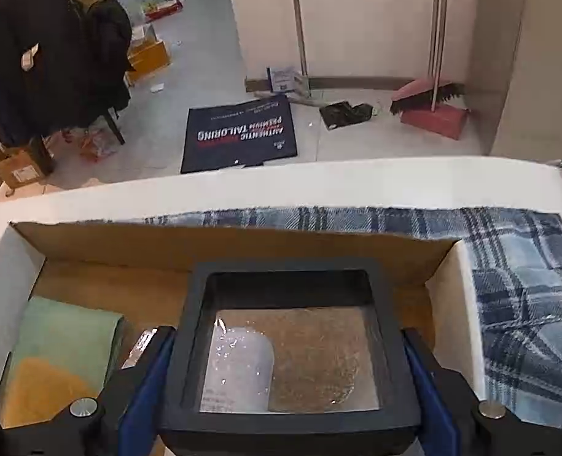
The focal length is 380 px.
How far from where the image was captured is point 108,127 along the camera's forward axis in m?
1.540

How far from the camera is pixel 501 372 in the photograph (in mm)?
141

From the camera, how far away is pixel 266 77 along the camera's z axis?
5.151ft

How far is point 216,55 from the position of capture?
192.0 centimetres

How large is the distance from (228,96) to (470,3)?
110.5cm

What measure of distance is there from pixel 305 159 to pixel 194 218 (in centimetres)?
111.1

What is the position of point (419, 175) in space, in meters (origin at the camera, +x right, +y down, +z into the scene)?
(0.090, -0.034, 0.231)

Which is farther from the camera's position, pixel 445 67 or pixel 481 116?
pixel 445 67

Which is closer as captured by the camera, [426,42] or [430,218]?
[430,218]

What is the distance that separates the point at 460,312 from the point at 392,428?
0.218 ft

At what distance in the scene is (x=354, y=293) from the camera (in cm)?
12.1

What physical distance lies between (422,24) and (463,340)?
1449 mm

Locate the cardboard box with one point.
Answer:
(224,249)

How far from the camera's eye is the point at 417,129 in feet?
4.367

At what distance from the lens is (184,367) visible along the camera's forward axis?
0.094 m

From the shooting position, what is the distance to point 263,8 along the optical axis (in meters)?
1.293

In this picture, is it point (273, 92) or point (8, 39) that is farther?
point (273, 92)

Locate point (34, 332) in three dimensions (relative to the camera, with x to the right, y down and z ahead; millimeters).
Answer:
(-138, 58, 173)
